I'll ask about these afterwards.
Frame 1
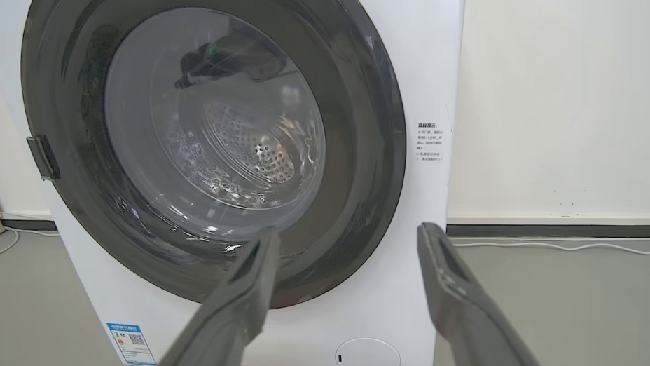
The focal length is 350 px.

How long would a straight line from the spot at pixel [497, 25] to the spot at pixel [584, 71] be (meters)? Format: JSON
{"result_m": 0.259}
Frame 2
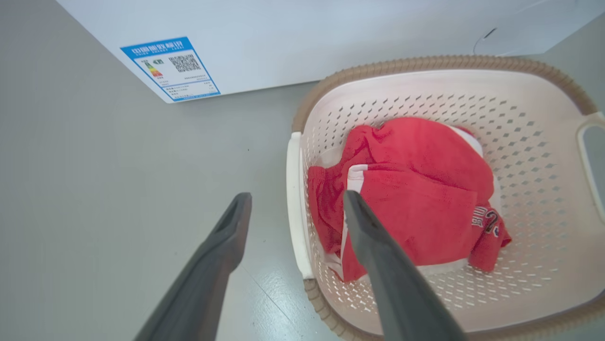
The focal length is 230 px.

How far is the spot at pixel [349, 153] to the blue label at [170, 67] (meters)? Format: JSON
{"result_m": 0.240}
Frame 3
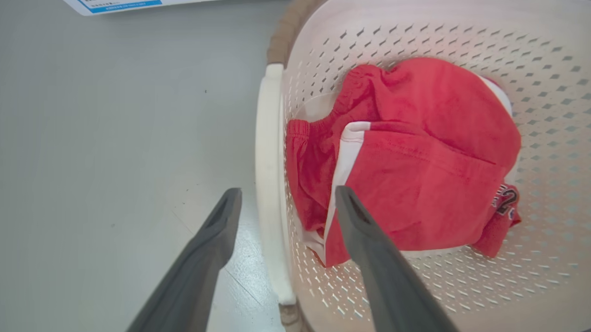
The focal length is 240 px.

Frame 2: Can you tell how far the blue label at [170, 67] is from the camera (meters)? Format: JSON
{"result_m": 0.277}
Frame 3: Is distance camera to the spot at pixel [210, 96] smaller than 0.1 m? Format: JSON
{"result": false}
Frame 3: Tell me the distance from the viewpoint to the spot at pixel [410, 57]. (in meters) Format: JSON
{"result_m": 0.215}
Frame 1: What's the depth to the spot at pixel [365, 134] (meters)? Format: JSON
{"result_m": 0.393}
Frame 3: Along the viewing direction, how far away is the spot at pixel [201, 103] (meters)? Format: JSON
{"result_m": 0.207}
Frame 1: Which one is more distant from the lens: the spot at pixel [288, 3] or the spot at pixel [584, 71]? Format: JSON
{"result": "spot at pixel [584, 71]"}
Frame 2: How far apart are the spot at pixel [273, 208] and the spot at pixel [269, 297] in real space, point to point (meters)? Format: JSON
{"result_m": 0.122}
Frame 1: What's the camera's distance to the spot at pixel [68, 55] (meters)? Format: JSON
{"result_m": 0.430}
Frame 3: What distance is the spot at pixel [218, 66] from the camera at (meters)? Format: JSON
{"result_m": 0.209}
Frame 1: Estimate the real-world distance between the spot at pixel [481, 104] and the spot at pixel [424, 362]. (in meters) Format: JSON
{"result_m": 0.695}
